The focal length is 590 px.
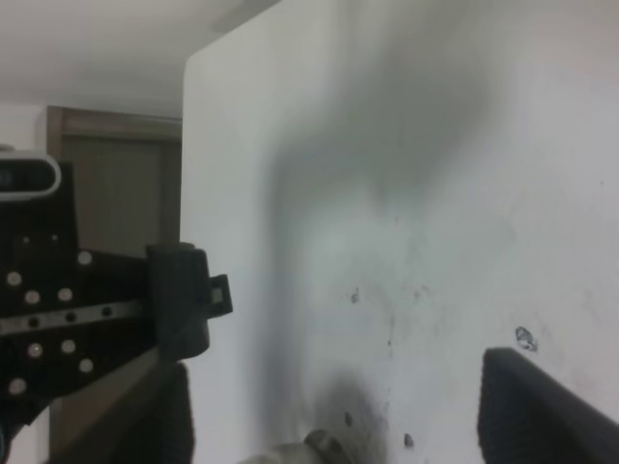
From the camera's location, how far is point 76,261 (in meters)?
0.264

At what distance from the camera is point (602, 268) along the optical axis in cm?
22.4

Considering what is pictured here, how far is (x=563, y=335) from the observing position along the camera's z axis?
9.41 inches

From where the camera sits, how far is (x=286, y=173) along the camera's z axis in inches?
18.36

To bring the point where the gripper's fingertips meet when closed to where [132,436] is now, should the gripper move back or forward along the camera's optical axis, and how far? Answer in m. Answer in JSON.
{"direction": "back", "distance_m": 0.032}

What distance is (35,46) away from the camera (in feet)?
2.294

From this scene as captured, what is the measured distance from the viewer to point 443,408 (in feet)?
0.989

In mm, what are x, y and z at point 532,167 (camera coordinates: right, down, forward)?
(95, -28, 254)

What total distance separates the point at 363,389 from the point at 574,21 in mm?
235

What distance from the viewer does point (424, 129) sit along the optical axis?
319 mm

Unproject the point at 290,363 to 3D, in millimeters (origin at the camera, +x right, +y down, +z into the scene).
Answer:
(-16, 102, 459)

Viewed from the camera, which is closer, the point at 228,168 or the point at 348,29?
the point at 348,29

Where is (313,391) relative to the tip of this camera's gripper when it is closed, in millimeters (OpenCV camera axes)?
(-1, 85, 305)

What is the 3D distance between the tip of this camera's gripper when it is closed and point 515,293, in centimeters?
16.6

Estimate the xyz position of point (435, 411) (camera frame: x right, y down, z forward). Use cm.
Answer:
(6.4, 9.2, 30.7)

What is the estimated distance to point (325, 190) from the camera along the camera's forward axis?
1.352ft

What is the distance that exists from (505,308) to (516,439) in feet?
0.569

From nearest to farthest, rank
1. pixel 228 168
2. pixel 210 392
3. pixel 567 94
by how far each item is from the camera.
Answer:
pixel 567 94 → pixel 228 168 → pixel 210 392

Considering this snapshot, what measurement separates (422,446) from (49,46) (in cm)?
62.6

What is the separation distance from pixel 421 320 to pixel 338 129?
147 millimetres

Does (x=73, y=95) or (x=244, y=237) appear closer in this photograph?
(x=244, y=237)

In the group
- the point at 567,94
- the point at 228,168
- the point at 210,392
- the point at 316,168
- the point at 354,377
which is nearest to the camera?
the point at 567,94

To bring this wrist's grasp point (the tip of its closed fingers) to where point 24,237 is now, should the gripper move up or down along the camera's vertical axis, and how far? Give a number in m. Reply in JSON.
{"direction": "up", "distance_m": 0.028}

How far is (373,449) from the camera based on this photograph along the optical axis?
35.6cm

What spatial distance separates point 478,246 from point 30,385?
0.208 metres

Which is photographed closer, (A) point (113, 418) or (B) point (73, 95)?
(A) point (113, 418)

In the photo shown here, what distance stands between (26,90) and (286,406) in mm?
666
